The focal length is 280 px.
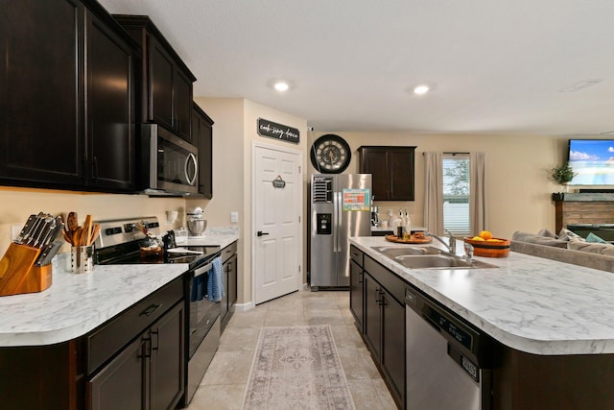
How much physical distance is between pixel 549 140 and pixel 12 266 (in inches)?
294

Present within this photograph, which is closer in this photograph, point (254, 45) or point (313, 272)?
point (254, 45)

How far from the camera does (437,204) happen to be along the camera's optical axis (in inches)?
203

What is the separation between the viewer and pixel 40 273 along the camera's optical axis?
3.88 ft

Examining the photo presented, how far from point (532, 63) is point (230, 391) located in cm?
382

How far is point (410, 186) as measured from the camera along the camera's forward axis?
493 cm

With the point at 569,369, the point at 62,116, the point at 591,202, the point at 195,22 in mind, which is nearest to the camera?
the point at 569,369

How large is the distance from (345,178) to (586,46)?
2.78 meters

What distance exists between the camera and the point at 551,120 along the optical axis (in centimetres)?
442

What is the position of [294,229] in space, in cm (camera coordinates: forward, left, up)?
(414, 19, -37)

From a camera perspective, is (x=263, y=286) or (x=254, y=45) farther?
(x=263, y=286)

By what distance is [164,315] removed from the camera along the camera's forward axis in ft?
4.90

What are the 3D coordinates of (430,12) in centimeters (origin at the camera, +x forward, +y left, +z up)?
(191, -84, 131)

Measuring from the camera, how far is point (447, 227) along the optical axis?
529 cm

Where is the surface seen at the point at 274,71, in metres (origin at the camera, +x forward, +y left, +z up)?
(2.78, 0.32, 1.32)

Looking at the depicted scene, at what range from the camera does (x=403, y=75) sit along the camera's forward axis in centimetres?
287

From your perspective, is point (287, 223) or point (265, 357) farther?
point (287, 223)

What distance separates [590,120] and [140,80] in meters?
6.15

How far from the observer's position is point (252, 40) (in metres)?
2.25

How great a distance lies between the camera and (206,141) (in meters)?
3.28

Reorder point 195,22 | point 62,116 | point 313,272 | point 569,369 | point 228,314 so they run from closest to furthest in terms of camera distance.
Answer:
point 569,369 → point 62,116 → point 195,22 → point 228,314 → point 313,272

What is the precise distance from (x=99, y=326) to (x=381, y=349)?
1.72 metres

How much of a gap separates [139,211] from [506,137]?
20.4ft
